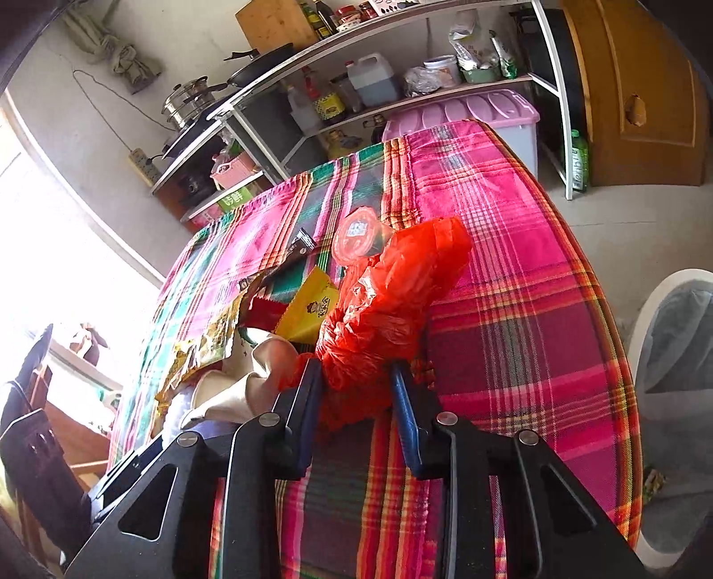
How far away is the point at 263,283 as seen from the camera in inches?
10.05

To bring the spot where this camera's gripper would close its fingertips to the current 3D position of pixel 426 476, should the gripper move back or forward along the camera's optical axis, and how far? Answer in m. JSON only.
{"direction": "back", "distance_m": 0.065}

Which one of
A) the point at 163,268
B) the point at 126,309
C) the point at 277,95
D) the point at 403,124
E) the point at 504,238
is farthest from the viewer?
the point at 126,309

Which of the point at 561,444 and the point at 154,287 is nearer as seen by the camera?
the point at 561,444

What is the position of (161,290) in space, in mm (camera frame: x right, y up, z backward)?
(-367, 18, -429)

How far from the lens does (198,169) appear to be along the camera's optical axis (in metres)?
1.052

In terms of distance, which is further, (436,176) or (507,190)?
(436,176)

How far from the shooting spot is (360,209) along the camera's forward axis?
0.614ft

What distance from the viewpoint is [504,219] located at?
0.170 m

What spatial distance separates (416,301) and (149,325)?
1.546ft

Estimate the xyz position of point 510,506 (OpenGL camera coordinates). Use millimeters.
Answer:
(43, -57, -50)

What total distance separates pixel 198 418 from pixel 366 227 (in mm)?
165

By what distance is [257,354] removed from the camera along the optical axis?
143mm

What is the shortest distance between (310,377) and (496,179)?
214mm

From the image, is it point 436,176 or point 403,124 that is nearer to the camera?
point 436,176

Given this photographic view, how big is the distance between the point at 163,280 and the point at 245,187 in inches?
26.70

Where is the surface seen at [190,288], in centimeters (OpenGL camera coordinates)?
(-25.1, 1.8, -36.5)

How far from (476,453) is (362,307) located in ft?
0.245

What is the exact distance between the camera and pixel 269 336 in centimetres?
15.3

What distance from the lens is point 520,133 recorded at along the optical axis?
599 millimetres

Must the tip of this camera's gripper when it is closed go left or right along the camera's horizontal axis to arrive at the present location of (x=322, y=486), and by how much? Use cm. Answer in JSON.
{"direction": "left", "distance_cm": 1.9}

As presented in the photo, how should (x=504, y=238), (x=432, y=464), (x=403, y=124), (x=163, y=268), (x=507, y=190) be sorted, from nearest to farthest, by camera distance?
(x=432, y=464) < (x=504, y=238) < (x=507, y=190) < (x=403, y=124) < (x=163, y=268)

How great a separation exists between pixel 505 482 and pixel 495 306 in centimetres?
10.3

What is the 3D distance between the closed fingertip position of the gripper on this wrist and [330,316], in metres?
0.031

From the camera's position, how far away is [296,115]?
0.934m

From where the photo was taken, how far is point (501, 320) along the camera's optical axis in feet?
0.444

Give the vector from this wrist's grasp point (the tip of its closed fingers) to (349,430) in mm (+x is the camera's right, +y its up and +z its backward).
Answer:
(-4, -37, -12)
